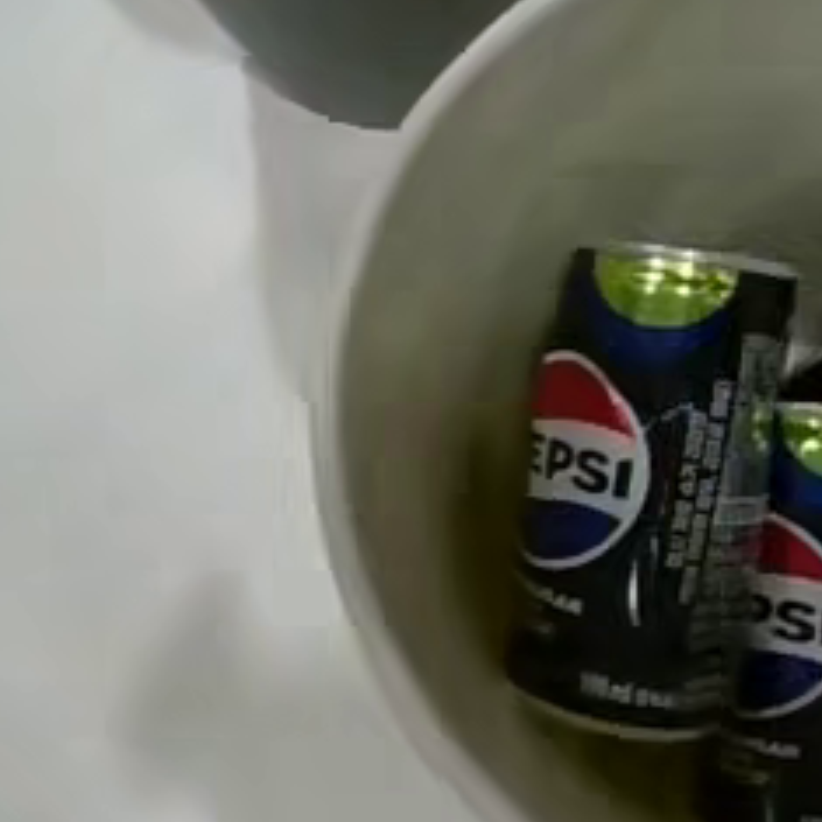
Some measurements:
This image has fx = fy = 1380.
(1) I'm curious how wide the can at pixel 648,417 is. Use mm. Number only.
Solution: 53
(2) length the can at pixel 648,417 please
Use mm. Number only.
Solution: 105
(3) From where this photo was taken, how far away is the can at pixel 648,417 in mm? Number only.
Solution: 298
